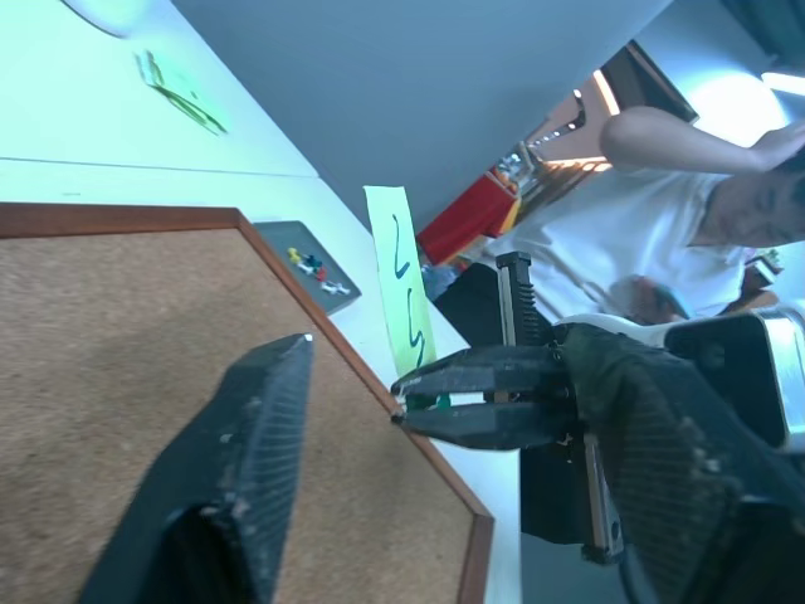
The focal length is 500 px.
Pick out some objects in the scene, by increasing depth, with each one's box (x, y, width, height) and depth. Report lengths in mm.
cork board: [0, 228, 488, 376], 200 mm
gray tray: [254, 221, 107, 94], 430 mm

